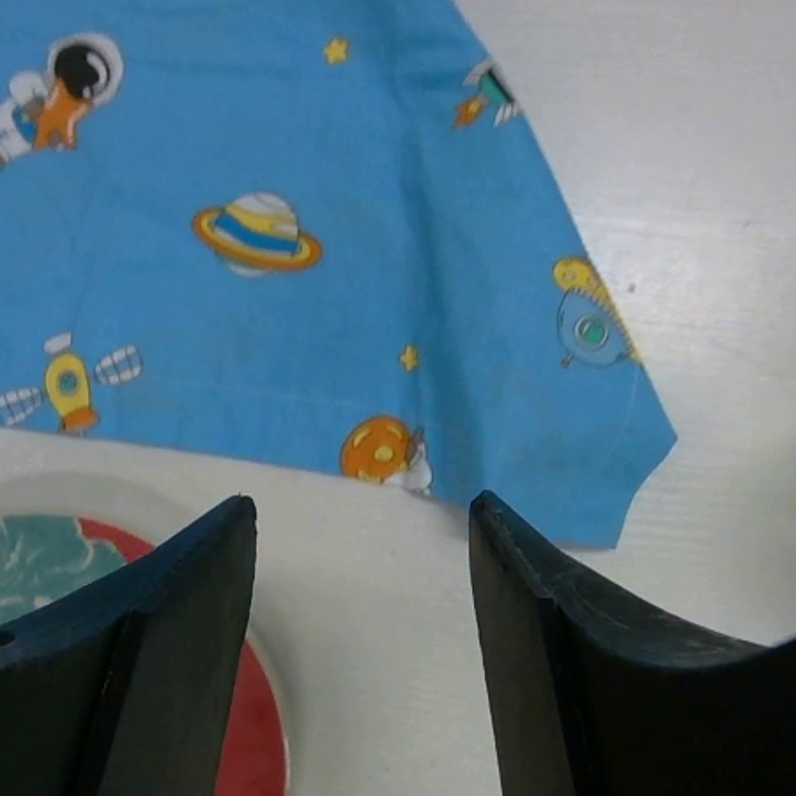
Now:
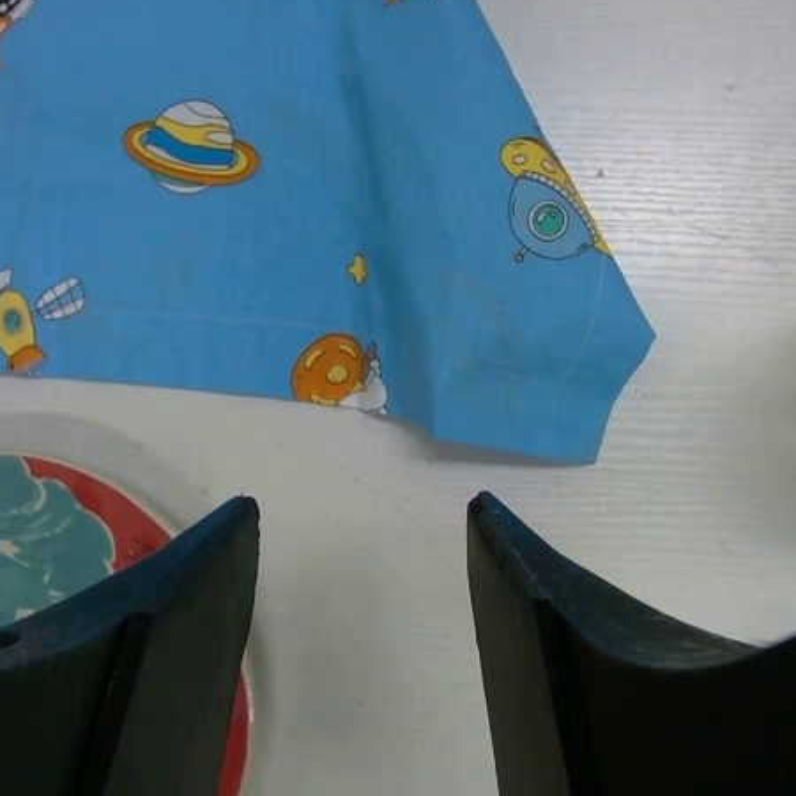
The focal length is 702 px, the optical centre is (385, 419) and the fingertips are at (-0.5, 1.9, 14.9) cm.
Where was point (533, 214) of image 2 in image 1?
[578, 325]
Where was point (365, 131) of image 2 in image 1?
[424, 235]
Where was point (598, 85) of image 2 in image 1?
[631, 211]
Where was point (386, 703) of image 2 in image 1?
[414, 770]
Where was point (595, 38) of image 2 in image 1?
[632, 170]
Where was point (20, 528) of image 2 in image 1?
[61, 585]
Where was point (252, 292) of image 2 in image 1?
[306, 372]
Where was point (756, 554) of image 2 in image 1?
[760, 636]
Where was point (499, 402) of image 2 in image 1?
[538, 490]
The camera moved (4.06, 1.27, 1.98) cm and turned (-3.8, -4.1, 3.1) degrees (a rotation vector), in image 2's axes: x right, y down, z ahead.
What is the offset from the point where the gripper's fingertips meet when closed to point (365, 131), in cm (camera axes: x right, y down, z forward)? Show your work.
Same point in image 1: (424, 235)
Lens distortion: small
With the camera's turn undone = (424, 235) rotated by (3.8, 4.1, -3.1) degrees = (464, 180)
Disparity in x = 464 − 365 = 99 px
Pixels from centre = 464 − 385 = 79 px
Depth = (focal length × move right − pixels from centre × move ahead) / disparity = (702 × 4.06 − 79 × 1.98) / 99 = (2850.12 − 156.42) / 99 = 2693.7 / 99 = 27.2 cm
Right of the camera = (x − centre x) × depth / focal length = (365 − 385) × 27.2 / 702 = -0.8 cm
Down from the camera = (y − centre y) × depth / focal length = (131 − 419) × 27.2 / 702 = -11.2 cm
From the fingertips = (right, down, depth) − fingertips = (-0.8, -11.2, 27.2) − (-0.5, 1.9, 14.9) = (-0.3, -13.1, 12.3) cm
If I closed now, would that point be between the fingertips? no
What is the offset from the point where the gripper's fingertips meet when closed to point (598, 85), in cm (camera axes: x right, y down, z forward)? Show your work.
Same point in image 1: (631, 211)
Lens distortion: small
With the camera's turn undone = (631, 211) rotated by (3.8, 4.1, -3.1) degrees = (682, 137)
Disparity in x = 682 − 598 = 84 px
Pixels from centre = 682 − 385 = 297 px
Depth = (focal length × move right − pixels from centre × move ahead) / disparity = (702 × 4.06 − 297 × 1.98) / 84 = (2850.12 − 588.06) / 84 = 2262.06 / 84 = 26.9 cm
Right of the camera ≈ 8.3 cm
Down from the camera ≈ -12.9 cm
From the fingertips = (right, down, depth) − fingertips = (8.3, -12.9, 26.9) − (-0.5, 1.9, 14.9) = (8.8, -14.8, 12.0) cm
If I closed now, would that point be between the fingertips? no
